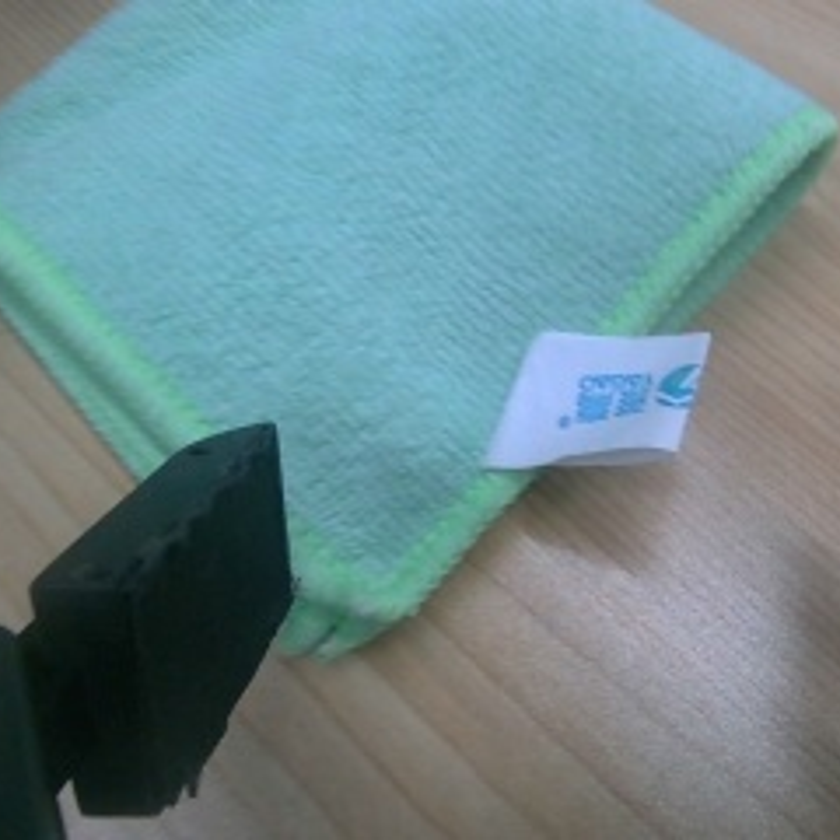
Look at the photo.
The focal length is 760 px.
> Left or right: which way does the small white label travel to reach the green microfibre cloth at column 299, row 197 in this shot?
left
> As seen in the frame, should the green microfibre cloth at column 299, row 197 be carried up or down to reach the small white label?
down
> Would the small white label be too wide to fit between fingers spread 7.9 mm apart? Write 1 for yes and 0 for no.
1
